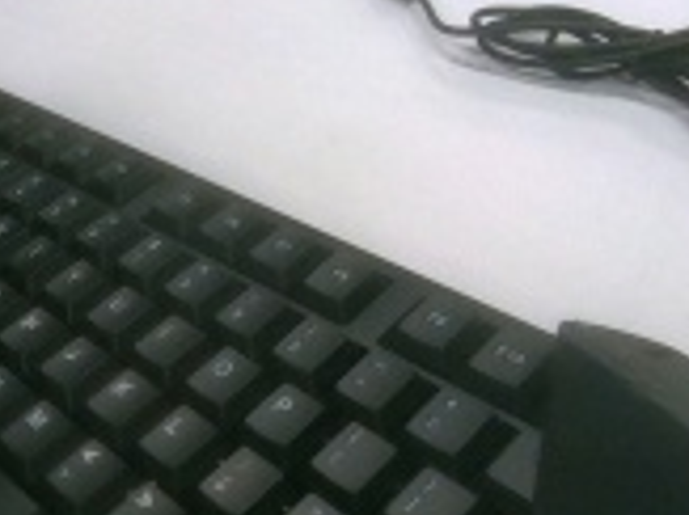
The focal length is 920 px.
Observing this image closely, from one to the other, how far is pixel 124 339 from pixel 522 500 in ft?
0.326

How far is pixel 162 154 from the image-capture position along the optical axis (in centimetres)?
31.9

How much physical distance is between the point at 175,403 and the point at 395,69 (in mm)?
184

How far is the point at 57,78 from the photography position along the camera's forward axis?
1.216 ft

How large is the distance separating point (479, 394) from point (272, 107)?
16.6 centimetres

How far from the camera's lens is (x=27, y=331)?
222 millimetres

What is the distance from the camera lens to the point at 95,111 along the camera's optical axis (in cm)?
34.6

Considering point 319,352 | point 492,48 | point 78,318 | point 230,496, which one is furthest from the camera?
point 492,48

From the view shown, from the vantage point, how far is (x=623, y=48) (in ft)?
1.046

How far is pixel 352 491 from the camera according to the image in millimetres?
181

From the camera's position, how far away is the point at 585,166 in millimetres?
295

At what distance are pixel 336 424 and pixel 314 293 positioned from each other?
39 mm

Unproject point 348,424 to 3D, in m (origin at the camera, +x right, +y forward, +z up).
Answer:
(0.000, 0.193, -0.035)

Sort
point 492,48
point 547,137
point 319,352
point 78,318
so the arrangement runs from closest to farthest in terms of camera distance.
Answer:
point 319,352, point 78,318, point 547,137, point 492,48

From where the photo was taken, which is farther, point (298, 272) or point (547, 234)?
point (547, 234)

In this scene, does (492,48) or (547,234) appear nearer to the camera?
(547,234)

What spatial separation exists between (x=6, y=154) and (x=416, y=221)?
0.134m

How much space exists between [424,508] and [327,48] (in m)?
0.231

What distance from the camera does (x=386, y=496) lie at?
0.604ft

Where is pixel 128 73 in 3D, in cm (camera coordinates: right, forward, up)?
(-8.7, 36.7, 7.4)

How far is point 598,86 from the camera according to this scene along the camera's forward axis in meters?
0.329

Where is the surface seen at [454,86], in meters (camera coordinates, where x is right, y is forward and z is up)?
(0.036, 0.337, 0.059)

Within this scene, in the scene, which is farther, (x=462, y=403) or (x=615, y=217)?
(x=615, y=217)
